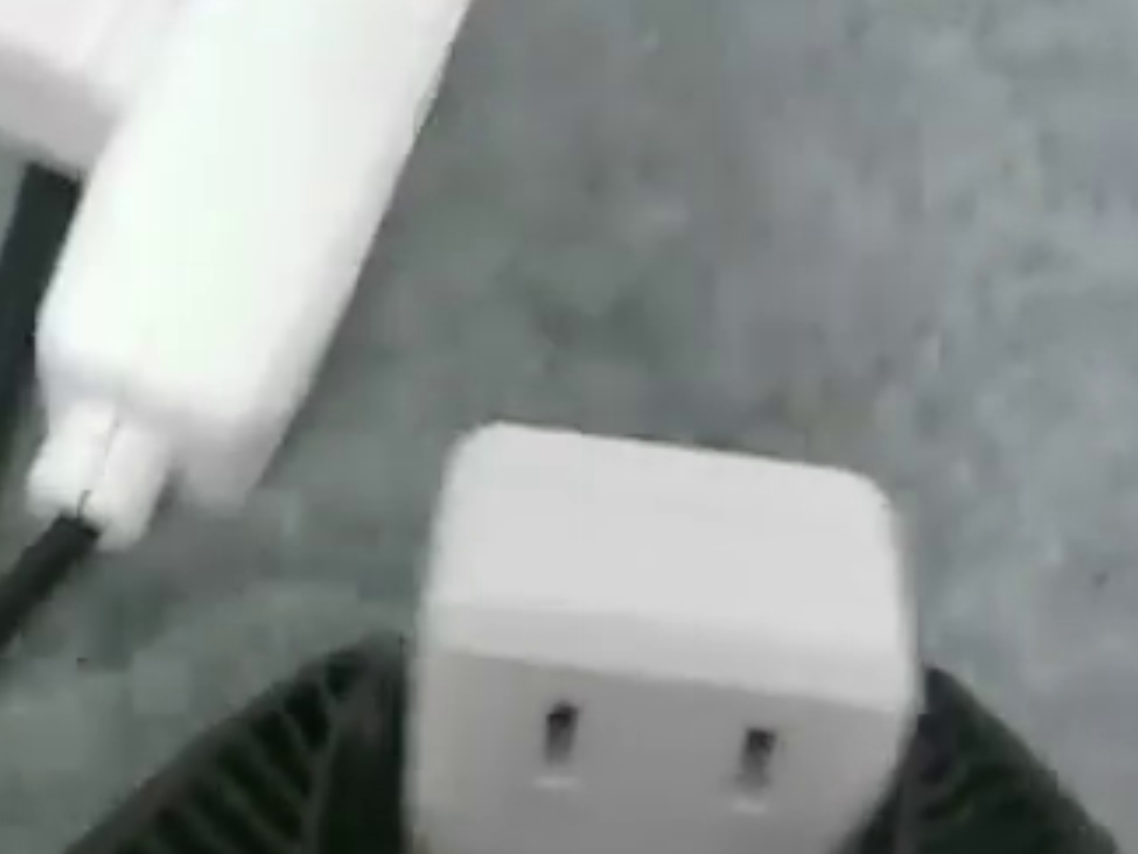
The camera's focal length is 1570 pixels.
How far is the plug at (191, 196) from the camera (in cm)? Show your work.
True size ~ 2.2 cm
Opposite edges: (100, 157), (357, 267)
Size in the image = sqrt((357 - 100)**2 + (267 - 157)**2) = 280 px
Distance = focal length * true size / size in the image = 1570 * 2.2 / 280 = 12.3 cm
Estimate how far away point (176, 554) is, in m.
0.143
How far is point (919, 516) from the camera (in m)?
0.180
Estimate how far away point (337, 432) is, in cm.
15.4
